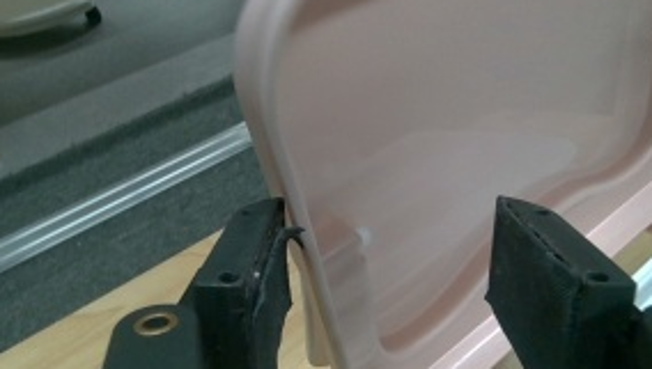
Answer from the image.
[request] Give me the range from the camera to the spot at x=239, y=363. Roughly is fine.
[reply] 7 centimetres from the camera.
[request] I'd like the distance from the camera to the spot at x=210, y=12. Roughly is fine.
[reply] Roughly 173 centimetres from the viewpoint.
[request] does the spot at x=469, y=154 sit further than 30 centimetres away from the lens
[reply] No
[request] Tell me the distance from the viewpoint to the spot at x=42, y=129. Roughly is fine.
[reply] 137 centimetres, roughly.
